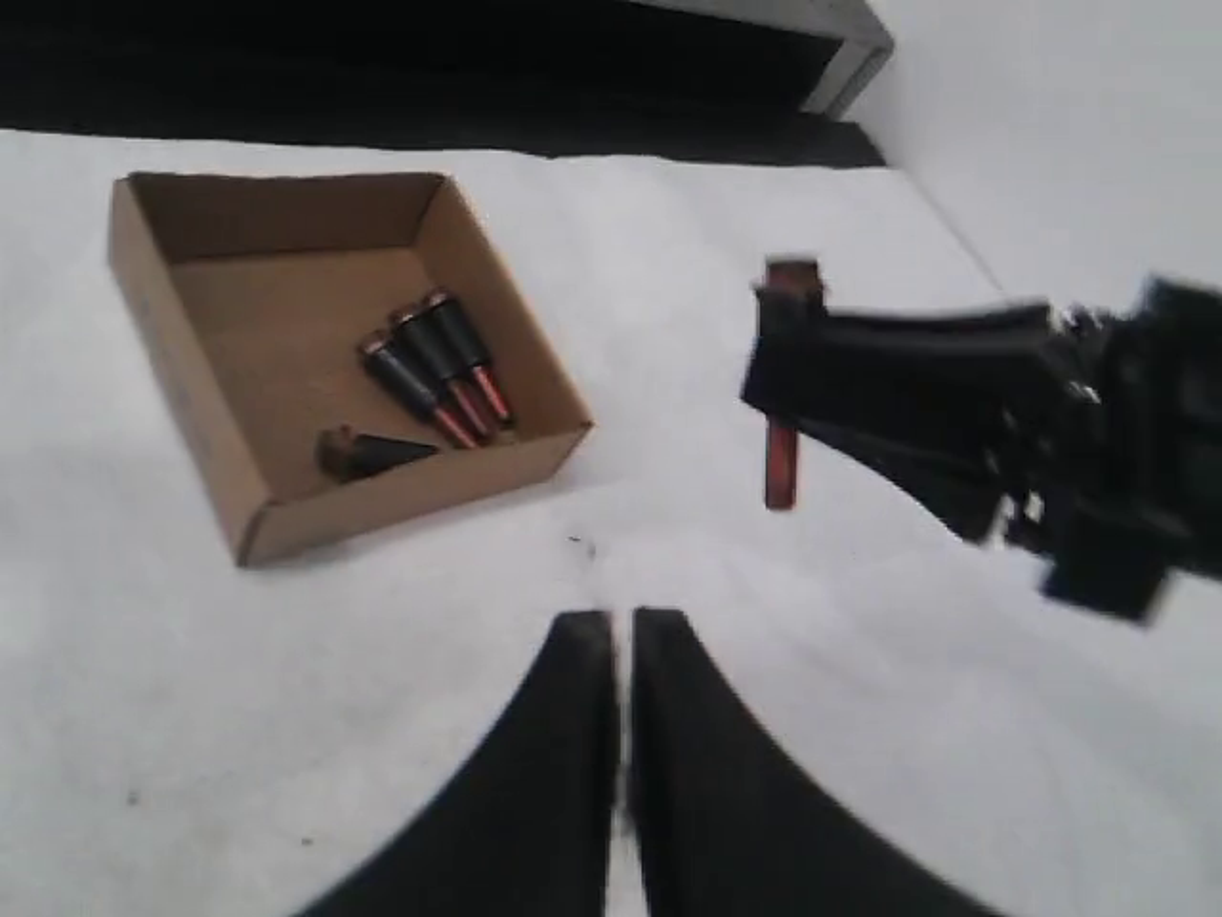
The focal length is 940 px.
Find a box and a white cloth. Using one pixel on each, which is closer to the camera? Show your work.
Box: at (252, 277), depth ≈ 42.7 cm
White cloth: at (222, 734), depth ≈ 32.0 cm
Comparison: 32.0 < 42.7
Closer: white cloth
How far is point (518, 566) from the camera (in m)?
0.406
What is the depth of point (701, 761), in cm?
8.1
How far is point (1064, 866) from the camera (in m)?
0.440
